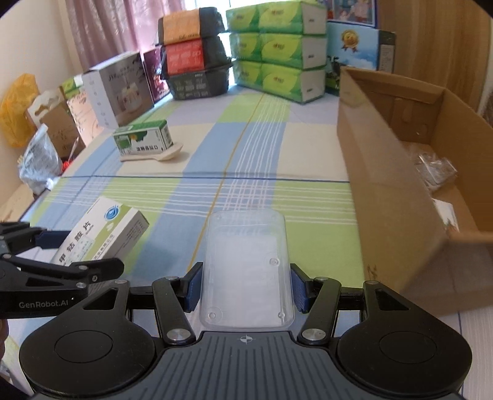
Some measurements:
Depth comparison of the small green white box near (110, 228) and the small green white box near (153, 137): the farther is the small green white box near (153, 137).
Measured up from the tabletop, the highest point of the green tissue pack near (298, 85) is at eight centimetres.
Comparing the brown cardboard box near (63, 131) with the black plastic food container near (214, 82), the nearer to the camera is the black plastic food container.
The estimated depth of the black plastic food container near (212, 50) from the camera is forty-eight centimetres.
